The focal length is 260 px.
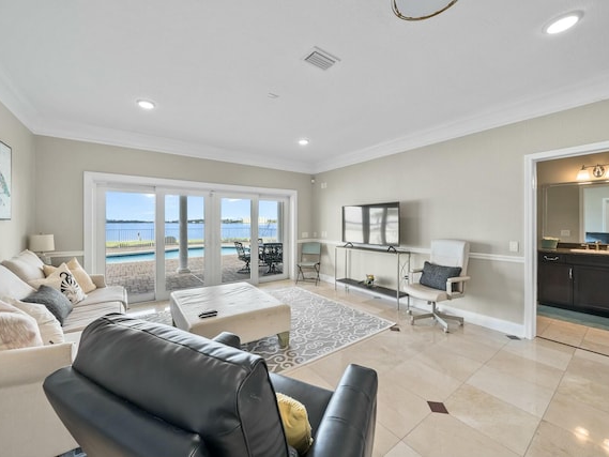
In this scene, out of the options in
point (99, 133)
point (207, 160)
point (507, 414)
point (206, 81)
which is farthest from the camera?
point (207, 160)

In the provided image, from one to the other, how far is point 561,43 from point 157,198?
5.11 meters

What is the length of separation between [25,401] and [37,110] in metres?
3.55

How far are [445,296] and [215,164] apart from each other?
14.2 feet

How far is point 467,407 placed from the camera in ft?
6.44

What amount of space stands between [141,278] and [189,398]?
180 inches

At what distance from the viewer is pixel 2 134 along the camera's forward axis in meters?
2.49

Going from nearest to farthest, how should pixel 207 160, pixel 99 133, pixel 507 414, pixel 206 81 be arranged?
pixel 507 414 < pixel 206 81 < pixel 99 133 < pixel 207 160

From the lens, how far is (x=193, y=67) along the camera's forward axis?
2325 mm

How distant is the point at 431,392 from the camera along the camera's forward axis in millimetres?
2125

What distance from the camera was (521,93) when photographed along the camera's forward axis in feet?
9.60

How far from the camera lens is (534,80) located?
267 cm

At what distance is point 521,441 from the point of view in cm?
167

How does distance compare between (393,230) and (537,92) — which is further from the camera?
(393,230)

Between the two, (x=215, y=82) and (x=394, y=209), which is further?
(x=394, y=209)

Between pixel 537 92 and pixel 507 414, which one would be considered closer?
pixel 507 414

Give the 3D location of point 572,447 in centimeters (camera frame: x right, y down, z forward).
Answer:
(162, 133, 164)

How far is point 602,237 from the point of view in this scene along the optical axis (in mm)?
4006

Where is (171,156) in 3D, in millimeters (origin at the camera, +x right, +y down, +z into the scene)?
(-2315, -1243, 4322)

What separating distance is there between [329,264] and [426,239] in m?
2.37

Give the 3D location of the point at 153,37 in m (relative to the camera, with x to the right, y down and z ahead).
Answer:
(-1.18, -1.49, 1.94)

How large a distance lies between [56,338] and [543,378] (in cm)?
385

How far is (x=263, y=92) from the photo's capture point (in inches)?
110
